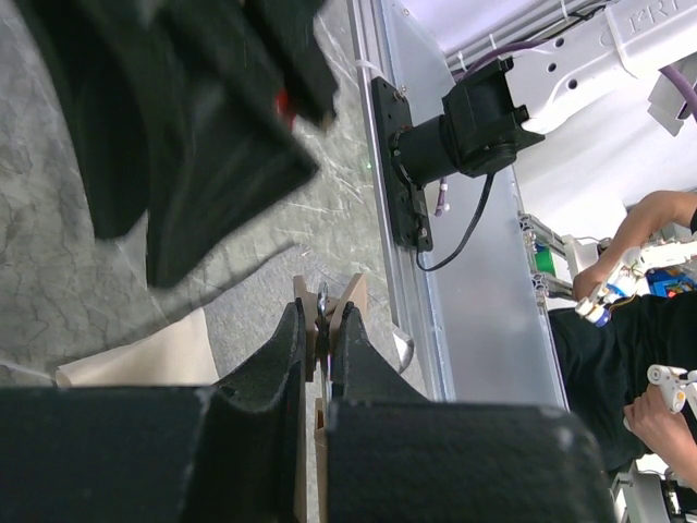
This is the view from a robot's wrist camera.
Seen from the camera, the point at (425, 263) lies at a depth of 0.474 metres.
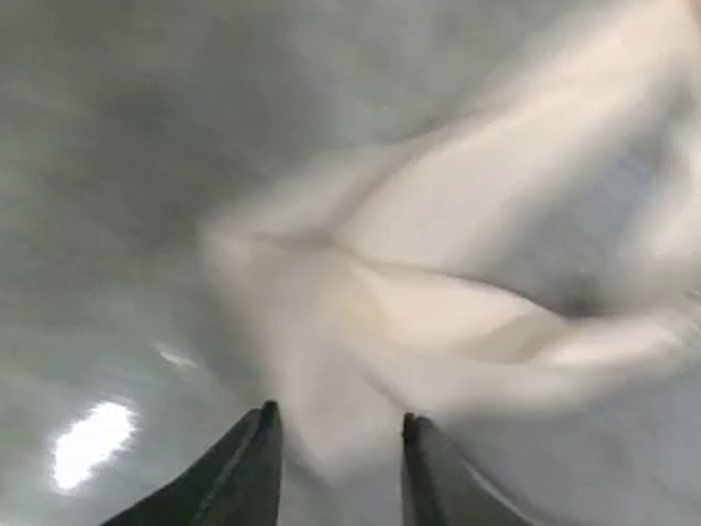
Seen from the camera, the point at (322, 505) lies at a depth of 0.265 metres.
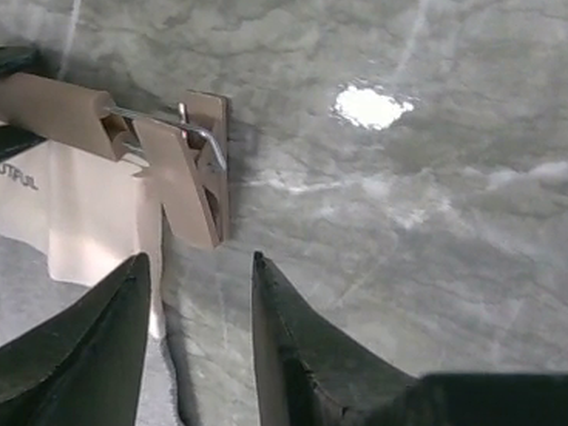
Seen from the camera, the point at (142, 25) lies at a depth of 0.212 metres.
